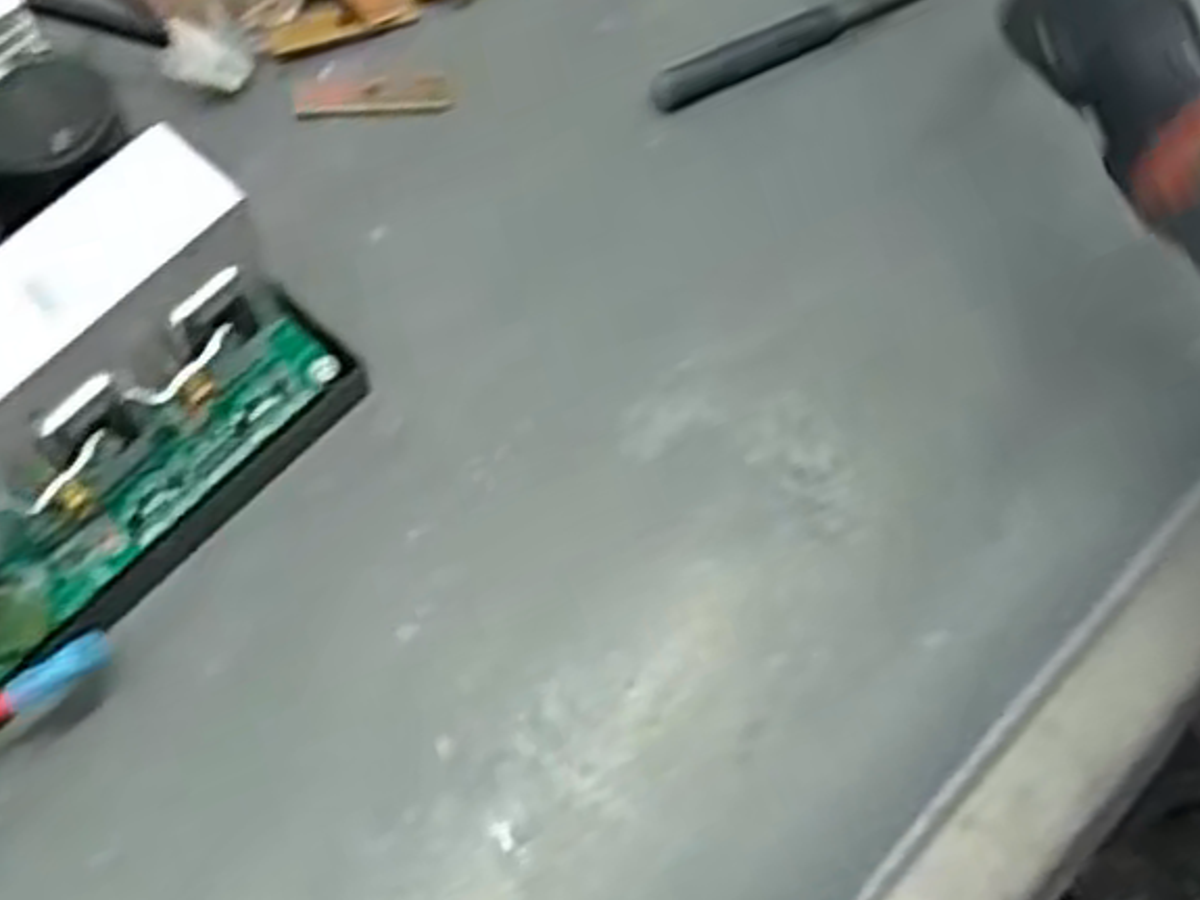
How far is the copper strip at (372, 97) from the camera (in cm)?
35.5
